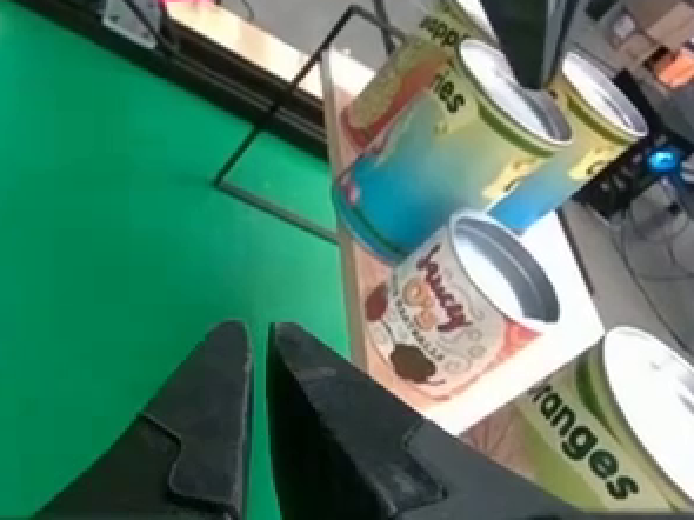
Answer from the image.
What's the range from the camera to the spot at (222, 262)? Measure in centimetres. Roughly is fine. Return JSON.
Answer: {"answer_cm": 56}
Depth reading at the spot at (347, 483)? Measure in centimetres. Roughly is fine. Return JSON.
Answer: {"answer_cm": 7}
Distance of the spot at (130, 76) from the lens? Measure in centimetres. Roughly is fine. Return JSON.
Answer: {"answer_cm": 65}
